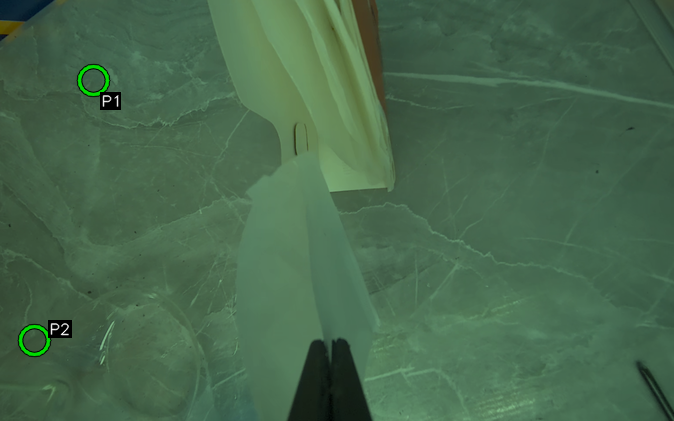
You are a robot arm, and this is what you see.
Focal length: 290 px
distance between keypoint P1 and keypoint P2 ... 23.6 centimetres
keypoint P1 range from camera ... 27.1 centimetres
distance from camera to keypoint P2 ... 28.0 centimetres
